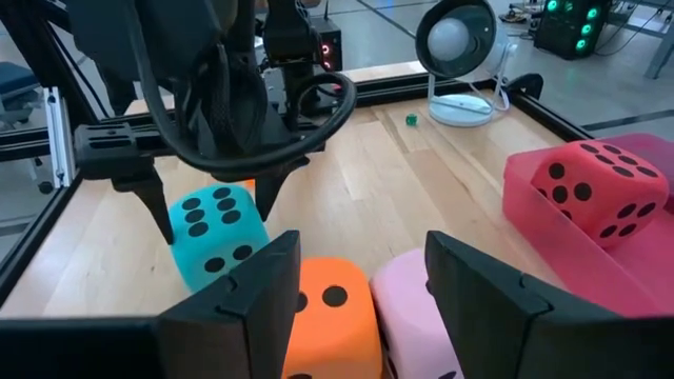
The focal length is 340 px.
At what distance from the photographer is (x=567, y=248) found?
0.992 feet

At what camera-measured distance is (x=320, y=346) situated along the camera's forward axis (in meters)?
0.204

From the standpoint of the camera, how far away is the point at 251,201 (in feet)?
1.046

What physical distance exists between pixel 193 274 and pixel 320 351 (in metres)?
0.148

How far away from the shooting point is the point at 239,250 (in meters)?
0.299

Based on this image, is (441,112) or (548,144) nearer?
(548,144)

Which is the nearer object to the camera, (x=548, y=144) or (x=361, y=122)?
(x=548, y=144)

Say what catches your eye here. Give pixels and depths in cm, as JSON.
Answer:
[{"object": "pink die", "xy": [421, 305], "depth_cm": 21.9}]

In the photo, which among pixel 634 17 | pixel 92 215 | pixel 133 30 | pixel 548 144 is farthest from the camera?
pixel 634 17

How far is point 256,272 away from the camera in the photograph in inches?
2.97

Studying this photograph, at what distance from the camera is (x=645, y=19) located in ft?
9.138

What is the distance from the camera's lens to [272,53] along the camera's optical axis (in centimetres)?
53.6

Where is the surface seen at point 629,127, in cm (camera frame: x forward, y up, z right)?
(205.6, 35.6, 178.1)

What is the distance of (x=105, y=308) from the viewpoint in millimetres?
326

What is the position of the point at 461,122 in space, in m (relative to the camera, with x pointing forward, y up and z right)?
(0.548, 0.103, 0.202)

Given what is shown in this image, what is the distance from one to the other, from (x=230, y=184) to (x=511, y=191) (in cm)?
29.5

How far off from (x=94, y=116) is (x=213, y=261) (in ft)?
1.415

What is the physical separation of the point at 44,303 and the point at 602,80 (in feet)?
11.120
